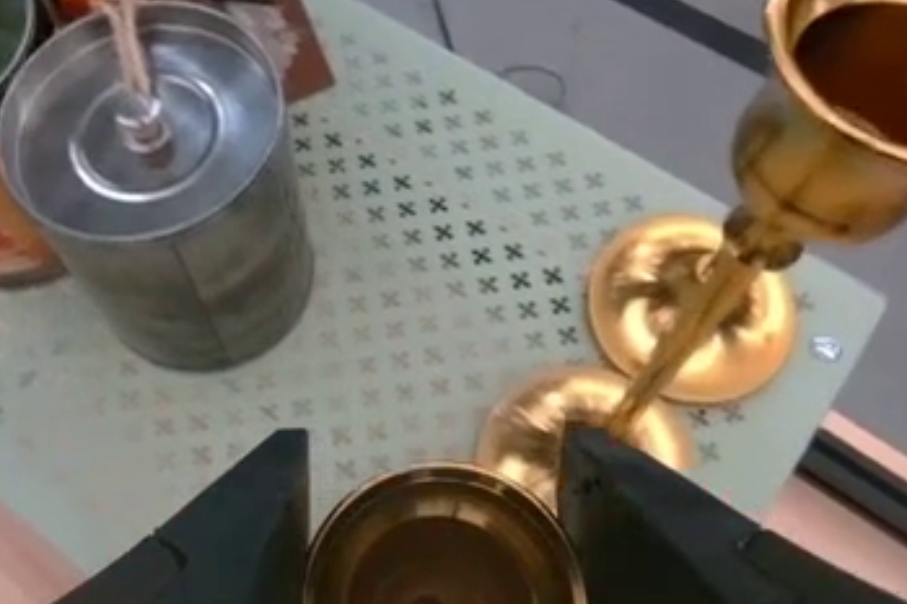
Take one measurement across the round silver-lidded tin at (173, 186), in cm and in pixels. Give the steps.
True span ≈ 6.7 cm
Edges: (33, 215), (292, 163)
Apparent span = sqrt((292 - 33)^2 + (215 - 163)^2) = 264 px
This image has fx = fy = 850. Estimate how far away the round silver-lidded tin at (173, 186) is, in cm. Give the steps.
Depth = focal length * true span / apparent span = 850 * 6.7 / 264 = 21.6 cm
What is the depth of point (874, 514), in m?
0.391
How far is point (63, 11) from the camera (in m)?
0.243
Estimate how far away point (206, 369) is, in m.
0.284
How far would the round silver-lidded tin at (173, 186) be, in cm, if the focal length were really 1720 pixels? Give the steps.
Depth = focal length * true span / apparent span = 1720 * 6.7 / 264 = 43.7 cm
